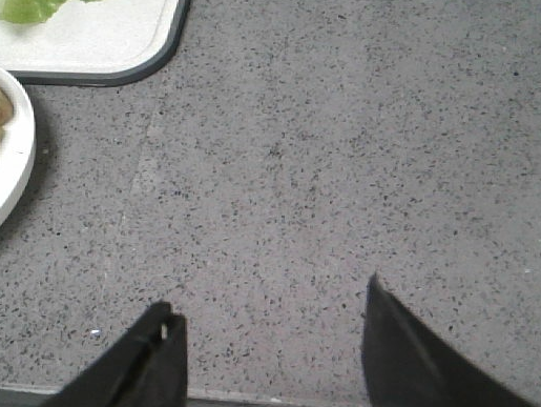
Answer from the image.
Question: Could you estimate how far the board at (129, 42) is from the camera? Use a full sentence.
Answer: The board at (129, 42) has a depth from the camera of 36.8 cm.

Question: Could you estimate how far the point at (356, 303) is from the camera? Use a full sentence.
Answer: The point at (356, 303) has a depth from the camera of 26.4 cm.

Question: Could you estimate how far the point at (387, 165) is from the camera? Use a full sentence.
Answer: The point at (387, 165) has a depth from the camera of 30.8 cm.

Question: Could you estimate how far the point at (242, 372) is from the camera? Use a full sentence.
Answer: The point at (242, 372) has a depth from the camera of 24.9 cm.

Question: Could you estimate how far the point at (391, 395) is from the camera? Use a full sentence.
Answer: The point at (391, 395) has a depth from the camera of 9.7 cm.

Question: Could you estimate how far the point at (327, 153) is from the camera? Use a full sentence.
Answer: The point at (327, 153) has a depth from the camera of 31.6 cm.

